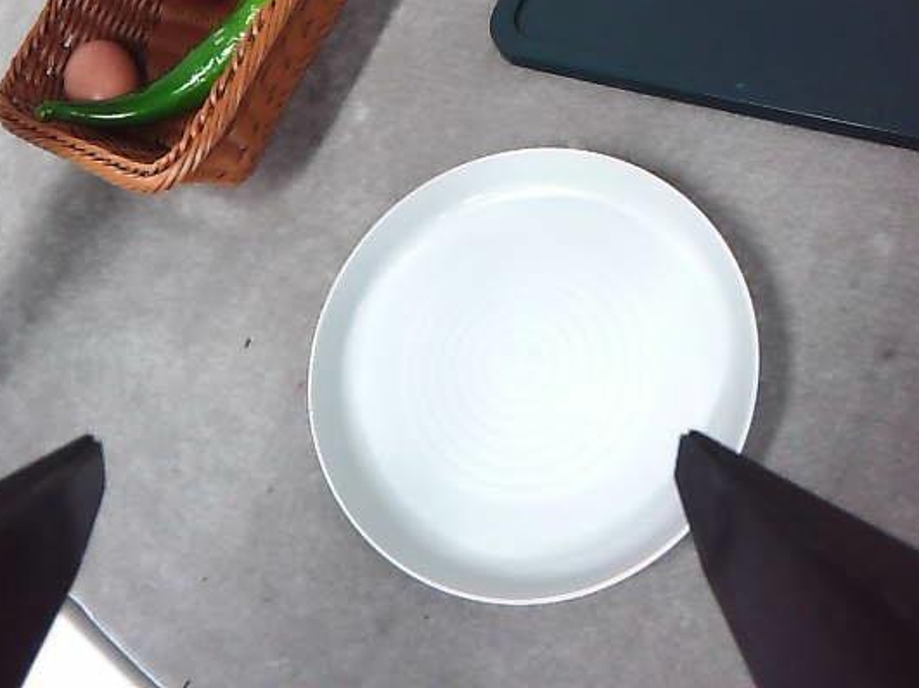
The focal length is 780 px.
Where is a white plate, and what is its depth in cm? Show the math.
Position in the image: (532, 369)
Endpoints: (400, 569), (661, 181)
Apparent size = sqrt((661 - 400)^2 + (569 - 181)^2) = 468 px
True size: about 18.3 cm
Depth = focal length * true size / apparent size = 780 * 18.3 / 468 = 30.5 cm
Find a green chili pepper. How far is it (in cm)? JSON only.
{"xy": [167, 85], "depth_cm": 44.8}
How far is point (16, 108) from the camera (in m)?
0.469
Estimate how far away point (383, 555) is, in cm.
32.5
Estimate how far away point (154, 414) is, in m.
0.412
